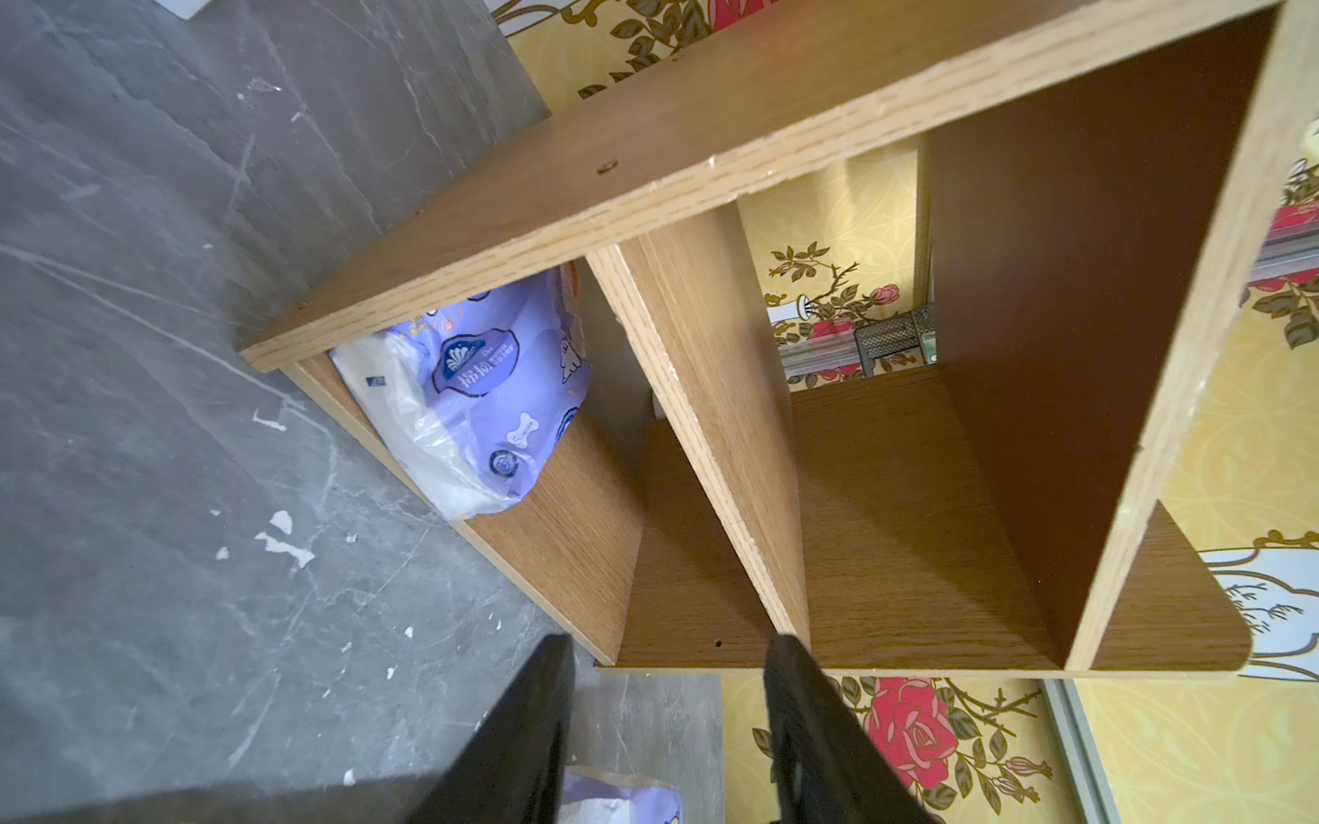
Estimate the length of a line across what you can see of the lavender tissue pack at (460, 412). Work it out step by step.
Real span ~ 12.8 cm
Opposite edges: (383, 440), (590, 366)
Span in pixels = sqrt((590 - 383)**2 + (440 - 366)**2) = 220 px
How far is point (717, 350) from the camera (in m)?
0.227
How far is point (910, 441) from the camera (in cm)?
39.9
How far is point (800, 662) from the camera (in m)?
0.082
